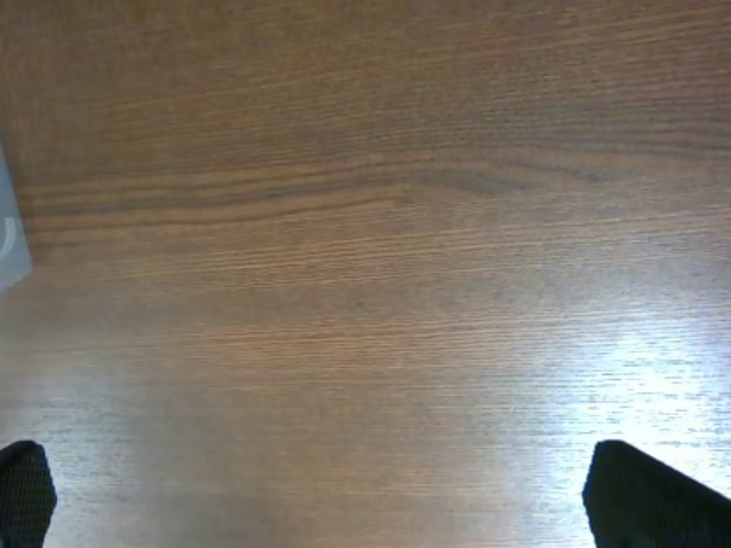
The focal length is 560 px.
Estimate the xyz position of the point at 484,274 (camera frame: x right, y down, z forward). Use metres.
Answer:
(0.063, 0.000, 0.307)

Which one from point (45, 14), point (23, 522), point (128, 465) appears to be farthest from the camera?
point (128, 465)

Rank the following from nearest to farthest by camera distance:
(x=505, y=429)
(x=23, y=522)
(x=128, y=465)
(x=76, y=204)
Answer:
(x=23, y=522), (x=76, y=204), (x=505, y=429), (x=128, y=465)

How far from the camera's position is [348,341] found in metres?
0.33

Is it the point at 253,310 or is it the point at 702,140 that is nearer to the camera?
the point at 702,140

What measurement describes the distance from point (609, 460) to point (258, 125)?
244 mm

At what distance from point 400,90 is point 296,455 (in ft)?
0.74

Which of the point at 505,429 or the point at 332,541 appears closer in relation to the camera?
the point at 505,429

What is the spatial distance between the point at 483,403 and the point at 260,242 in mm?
157

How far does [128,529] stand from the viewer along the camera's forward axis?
0.38m

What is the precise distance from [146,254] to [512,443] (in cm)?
24.1

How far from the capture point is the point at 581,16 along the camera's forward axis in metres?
0.27

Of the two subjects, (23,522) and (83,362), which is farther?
(83,362)

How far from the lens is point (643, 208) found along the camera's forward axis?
0.958 ft

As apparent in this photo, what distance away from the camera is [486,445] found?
1.115 feet

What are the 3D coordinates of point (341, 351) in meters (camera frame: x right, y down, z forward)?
(-0.015, 0.045, 0.328)

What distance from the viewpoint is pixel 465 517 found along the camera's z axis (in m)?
0.36

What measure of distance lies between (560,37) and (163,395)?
299mm

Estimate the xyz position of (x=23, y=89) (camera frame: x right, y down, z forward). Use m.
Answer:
(-0.190, -0.103, 0.292)

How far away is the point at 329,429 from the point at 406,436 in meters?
0.05

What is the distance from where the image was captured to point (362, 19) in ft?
0.89

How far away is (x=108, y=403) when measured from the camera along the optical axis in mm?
351

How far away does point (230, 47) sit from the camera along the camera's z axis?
0.28m
